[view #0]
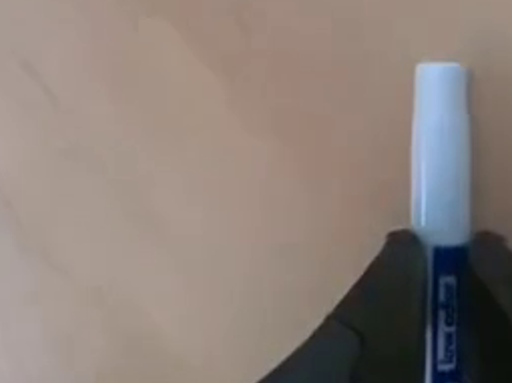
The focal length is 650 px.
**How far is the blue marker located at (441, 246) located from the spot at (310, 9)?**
approximately 4.4 centimeters

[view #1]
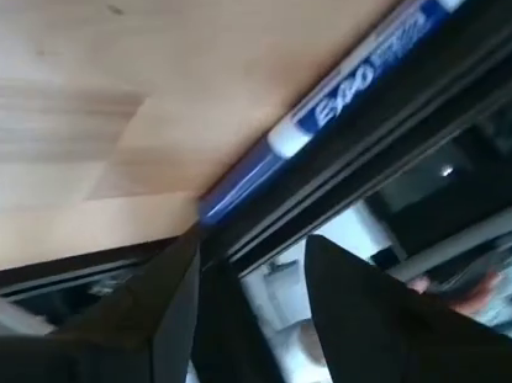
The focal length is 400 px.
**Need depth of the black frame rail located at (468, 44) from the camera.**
approximately 11.7 centimeters

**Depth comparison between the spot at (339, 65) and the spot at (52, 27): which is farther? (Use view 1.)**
the spot at (339, 65)

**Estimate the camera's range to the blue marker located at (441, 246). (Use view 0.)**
approximately 9.7 centimeters

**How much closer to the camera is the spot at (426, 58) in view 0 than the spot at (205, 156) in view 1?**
3.1 centimeters

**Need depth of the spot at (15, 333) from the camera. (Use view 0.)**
approximately 13.6 centimeters

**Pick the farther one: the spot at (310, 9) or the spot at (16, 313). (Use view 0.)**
the spot at (16, 313)

